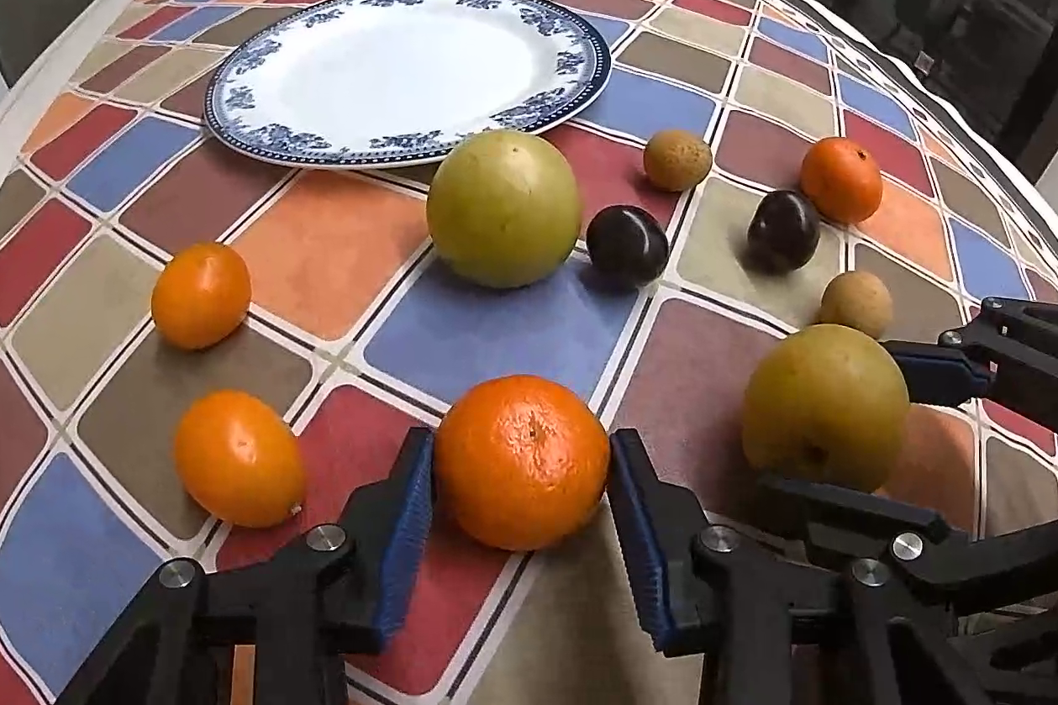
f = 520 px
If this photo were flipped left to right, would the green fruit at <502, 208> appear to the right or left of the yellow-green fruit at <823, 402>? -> right
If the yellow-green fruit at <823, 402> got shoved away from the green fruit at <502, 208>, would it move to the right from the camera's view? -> yes
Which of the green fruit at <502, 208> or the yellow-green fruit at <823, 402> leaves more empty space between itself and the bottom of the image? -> the green fruit
